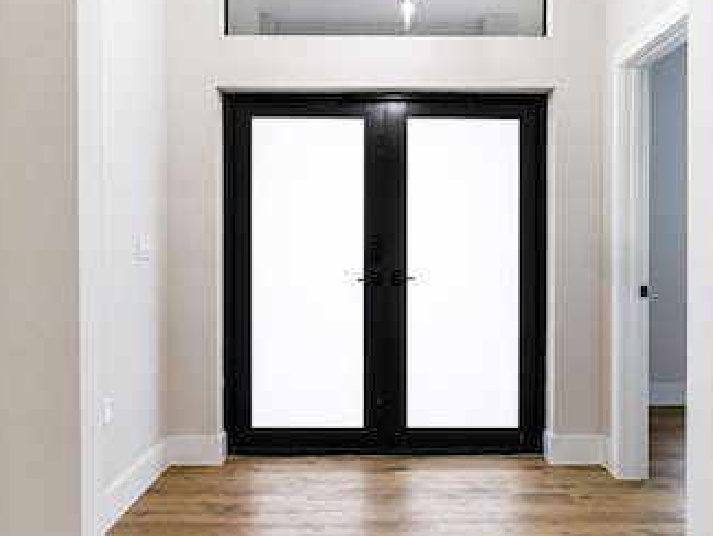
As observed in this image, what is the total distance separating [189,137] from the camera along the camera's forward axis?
431cm

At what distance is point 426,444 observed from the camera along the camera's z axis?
4.51 m

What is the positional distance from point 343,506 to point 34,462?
1636 mm

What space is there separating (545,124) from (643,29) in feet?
3.08

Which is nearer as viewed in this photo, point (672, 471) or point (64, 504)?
point (64, 504)

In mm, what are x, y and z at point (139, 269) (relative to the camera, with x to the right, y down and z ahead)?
(-1060, 5, 3826)

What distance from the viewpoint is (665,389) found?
6.18m

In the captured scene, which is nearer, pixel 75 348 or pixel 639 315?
pixel 75 348

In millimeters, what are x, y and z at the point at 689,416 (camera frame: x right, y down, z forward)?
(1063, 472, 2444)

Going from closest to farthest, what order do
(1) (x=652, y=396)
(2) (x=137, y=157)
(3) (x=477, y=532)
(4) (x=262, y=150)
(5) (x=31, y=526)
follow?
1. (5) (x=31, y=526)
2. (3) (x=477, y=532)
3. (2) (x=137, y=157)
4. (4) (x=262, y=150)
5. (1) (x=652, y=396)

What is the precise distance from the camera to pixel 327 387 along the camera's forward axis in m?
4.53

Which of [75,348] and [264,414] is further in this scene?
[264,414]

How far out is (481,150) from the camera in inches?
176

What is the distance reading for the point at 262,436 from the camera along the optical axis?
14.9 ft

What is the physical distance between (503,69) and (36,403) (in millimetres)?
3025

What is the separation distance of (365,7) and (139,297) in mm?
2016

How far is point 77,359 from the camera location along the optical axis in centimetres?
230

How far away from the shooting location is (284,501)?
12.0 ft

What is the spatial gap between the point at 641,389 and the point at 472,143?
1.64m

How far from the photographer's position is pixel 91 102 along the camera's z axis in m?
2.39

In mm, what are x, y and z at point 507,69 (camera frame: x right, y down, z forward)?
(839, -1098, 4260)

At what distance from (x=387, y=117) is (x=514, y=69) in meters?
0.76

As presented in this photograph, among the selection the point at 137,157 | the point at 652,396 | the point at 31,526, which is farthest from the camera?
the point at 652,396
